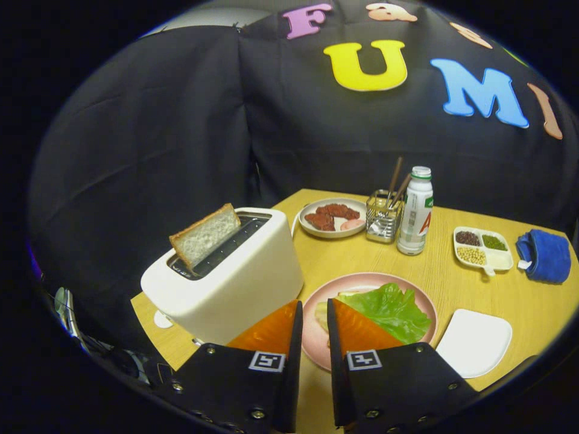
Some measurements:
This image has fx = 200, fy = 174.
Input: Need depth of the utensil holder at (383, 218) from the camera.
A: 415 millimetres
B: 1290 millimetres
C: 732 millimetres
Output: A: 415 millimetres
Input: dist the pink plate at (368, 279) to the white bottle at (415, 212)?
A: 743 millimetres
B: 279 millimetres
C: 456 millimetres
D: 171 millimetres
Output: D: 171 millimetres
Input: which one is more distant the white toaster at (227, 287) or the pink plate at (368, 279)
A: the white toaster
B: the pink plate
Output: B: the pink plate
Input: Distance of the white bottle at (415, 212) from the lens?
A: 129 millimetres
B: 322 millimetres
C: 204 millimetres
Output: B: 322 millimetres
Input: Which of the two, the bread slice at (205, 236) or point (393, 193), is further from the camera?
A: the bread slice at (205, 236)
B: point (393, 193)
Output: B: point (393, 193)
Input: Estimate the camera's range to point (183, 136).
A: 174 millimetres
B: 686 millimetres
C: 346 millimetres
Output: B: 686 millimetres
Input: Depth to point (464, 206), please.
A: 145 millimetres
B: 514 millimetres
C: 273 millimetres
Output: B: 514 millimetres
